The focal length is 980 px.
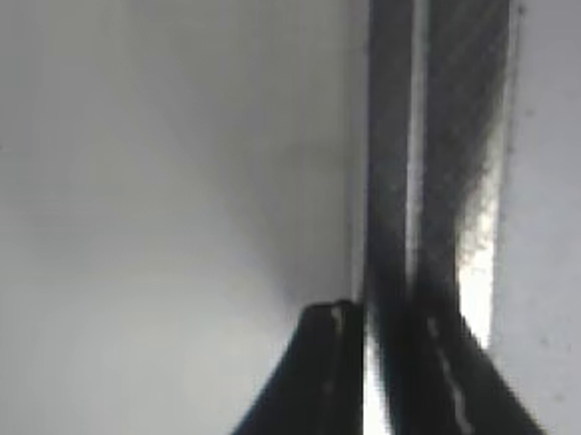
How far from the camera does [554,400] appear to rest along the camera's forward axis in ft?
0.439

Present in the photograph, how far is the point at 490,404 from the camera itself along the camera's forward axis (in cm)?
9.5

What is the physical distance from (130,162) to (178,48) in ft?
0.052

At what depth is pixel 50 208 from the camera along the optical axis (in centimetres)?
12.2

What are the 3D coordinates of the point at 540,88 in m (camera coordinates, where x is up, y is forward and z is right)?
(0.015, 0.112, 0.029)

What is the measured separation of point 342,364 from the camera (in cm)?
10.5

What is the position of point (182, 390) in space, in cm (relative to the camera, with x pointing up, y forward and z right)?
(-2.3, 13.6, -1.4)

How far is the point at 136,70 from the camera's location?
113mm

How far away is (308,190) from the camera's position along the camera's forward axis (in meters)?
0.120

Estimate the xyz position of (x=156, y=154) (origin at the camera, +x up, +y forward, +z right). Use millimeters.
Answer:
(8, 119, -16)

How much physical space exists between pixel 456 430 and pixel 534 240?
0.038 m

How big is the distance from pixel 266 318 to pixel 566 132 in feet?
0.148

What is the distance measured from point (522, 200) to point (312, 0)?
0.036 meters

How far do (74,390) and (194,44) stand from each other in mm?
52

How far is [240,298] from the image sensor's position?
128mm

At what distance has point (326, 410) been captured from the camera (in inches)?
3.75

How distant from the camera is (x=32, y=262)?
0.126 metres
